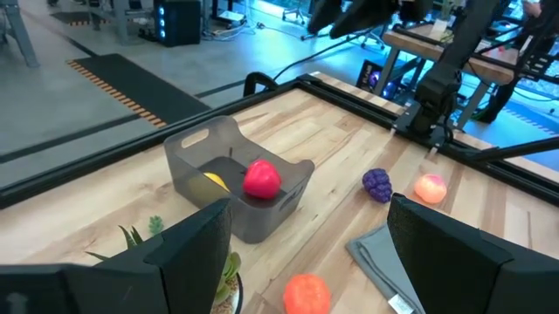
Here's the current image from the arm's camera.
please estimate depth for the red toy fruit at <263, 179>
Roughly 42.9 cm.
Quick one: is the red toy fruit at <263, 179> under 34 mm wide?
no
